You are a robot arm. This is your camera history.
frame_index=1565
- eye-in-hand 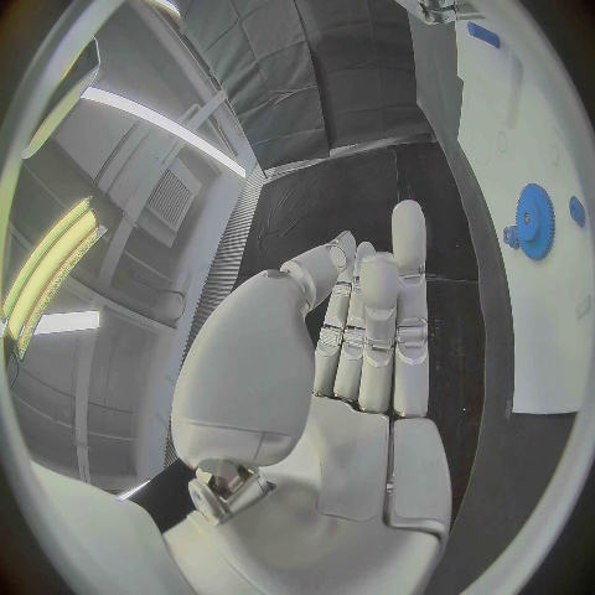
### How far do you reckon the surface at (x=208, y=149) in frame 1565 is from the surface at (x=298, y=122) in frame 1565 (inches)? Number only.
32.4

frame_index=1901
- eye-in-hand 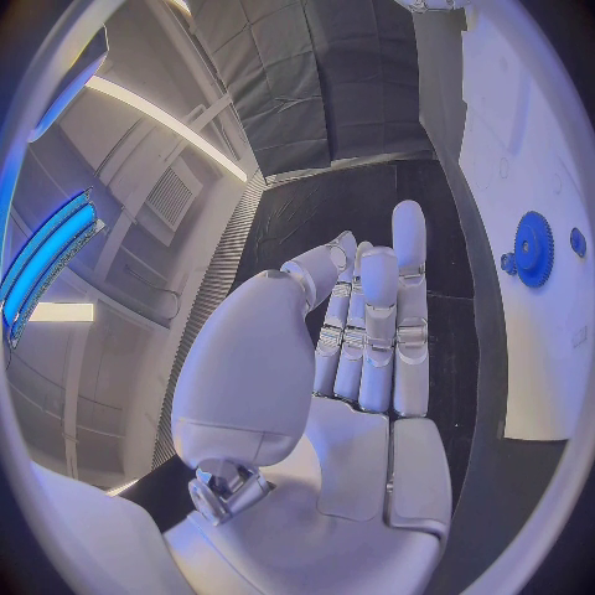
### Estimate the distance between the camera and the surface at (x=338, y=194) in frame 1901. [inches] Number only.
37.0

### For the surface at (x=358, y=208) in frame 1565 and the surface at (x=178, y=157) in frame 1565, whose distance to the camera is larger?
surface at (x=178, y=157) in frame 1565

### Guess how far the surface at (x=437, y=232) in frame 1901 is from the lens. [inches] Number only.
24.7

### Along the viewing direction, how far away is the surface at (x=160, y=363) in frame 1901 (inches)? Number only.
45.7

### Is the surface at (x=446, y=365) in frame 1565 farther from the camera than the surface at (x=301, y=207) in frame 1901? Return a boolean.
false

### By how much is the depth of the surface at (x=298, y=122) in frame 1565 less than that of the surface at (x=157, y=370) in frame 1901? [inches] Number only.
12.7

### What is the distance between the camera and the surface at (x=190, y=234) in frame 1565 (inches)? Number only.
58.8

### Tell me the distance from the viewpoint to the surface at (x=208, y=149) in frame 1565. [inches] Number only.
42.9

